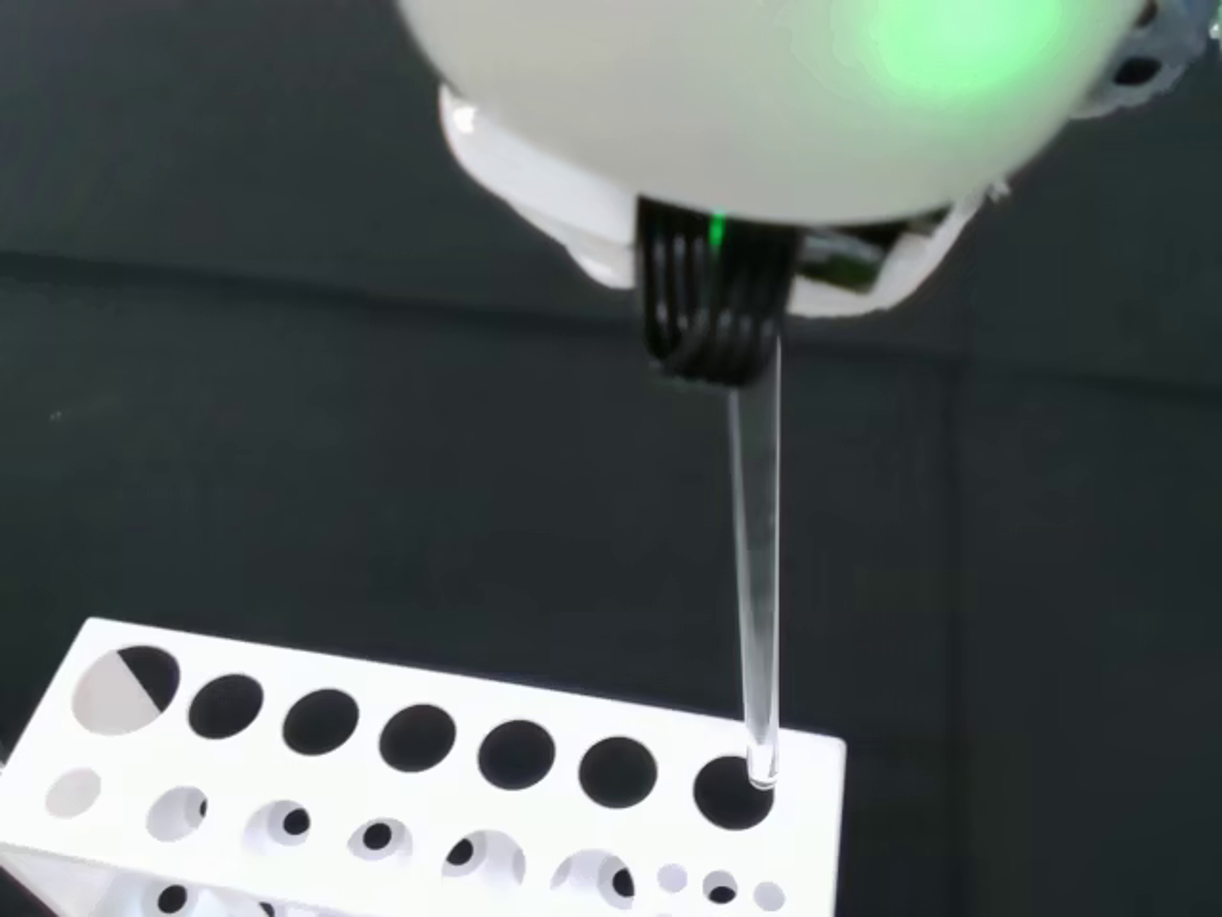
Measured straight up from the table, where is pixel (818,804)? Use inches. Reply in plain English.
Measured up from the table, pixel (818,804) is at 3.4 inches.

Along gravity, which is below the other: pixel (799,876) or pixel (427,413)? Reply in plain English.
The one that's lower is pixel (427,413).

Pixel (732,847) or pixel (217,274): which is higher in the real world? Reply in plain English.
Of pixel (732,847) and pixel (217,274), pixel (732,847) is higher.

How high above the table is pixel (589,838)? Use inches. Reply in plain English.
Measured up from the table, pixel (589,838) is at 3.4 inches.

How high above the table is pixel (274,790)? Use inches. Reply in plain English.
Relative to the table, the height of pixel (274,790) is 3.5 inches.

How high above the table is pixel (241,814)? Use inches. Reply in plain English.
Pixel (241,814) is 3.5 inches above the table.

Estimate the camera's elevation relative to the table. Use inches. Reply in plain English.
The camera is 15.3 inches above the table.

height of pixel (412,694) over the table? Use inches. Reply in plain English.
Pixel (412,694) is 3.4 inches above the table.

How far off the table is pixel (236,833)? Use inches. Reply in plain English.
Pixel (236,833) is 3.5 inches above the table.

